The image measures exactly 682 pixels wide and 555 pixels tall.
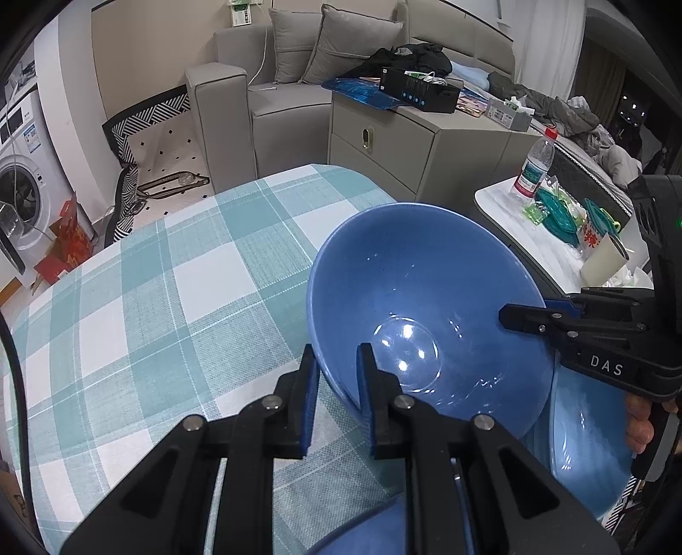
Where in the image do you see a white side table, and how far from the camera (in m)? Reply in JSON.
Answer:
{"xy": [554, 239], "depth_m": 0.470}

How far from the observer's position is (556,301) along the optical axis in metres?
0.142

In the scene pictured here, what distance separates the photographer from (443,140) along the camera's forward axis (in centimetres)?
44.5

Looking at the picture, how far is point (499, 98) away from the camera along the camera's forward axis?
3.762 ft

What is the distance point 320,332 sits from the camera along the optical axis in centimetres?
12.0

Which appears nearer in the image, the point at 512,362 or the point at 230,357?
the point at 512,362

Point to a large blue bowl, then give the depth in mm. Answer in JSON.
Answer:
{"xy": [426, 295], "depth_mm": 205}

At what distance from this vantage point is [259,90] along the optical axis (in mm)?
915

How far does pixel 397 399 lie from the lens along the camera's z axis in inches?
3.07

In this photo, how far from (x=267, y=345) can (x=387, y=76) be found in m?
0.665

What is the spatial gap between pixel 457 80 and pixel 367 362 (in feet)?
5.059

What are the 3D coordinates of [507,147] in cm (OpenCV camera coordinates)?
(50.3, -40.8, 58.4)

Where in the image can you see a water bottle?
[535, 165]

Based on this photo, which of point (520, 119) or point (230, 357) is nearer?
point (230, 357)

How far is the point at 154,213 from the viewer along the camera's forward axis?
0.915 m

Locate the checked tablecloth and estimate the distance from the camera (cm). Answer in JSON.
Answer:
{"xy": [179, 308], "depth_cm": 21.7}

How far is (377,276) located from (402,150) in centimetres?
47.5

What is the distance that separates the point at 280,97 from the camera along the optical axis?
0.842 metres

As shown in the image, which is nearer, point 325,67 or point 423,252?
point 423,252

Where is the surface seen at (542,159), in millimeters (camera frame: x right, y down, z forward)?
(471, -287, 414)

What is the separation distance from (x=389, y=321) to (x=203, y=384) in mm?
160
